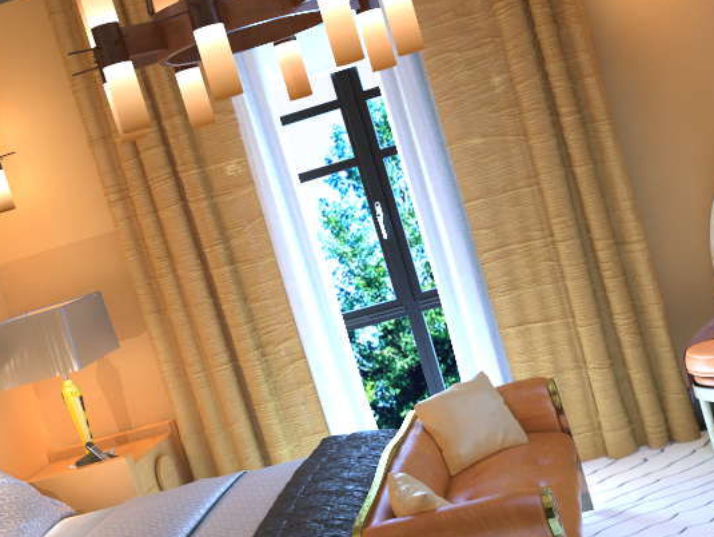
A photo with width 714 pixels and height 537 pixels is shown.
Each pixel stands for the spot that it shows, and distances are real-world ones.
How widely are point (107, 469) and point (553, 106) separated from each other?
2627mm

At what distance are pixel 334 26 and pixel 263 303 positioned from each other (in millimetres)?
2548

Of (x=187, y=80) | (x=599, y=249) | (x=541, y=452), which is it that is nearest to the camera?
(x=187, y=80)

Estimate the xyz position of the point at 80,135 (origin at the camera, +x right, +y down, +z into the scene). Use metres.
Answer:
(-1.38, -0.66, 5.95)

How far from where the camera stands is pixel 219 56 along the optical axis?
3.32 m

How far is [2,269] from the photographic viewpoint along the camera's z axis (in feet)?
20.1

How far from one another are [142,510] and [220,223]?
1642 millimetres

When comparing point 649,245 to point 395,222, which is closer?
point 649,245

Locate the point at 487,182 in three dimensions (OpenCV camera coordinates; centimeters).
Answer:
(61, -40, 550)

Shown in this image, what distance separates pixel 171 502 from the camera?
4.61 metres

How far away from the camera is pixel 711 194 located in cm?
547

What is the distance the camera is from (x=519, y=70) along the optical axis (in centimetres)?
532

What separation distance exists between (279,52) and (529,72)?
1492 millimetres

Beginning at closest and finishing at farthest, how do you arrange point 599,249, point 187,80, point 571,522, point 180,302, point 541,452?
point 571,522 < point 187,80 < point 541,452 < point 599,249 < point 180,302

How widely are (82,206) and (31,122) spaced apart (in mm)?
485

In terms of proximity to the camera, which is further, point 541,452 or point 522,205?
point 522,205

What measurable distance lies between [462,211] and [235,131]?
1.14 metres

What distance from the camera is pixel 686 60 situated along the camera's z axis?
5.41 meters

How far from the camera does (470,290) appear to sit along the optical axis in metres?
5.56

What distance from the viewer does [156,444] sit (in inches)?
227

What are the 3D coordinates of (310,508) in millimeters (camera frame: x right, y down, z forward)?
(-158, 811, 3977)

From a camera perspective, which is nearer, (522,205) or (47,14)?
(522,205)

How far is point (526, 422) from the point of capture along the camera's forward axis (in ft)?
16.0
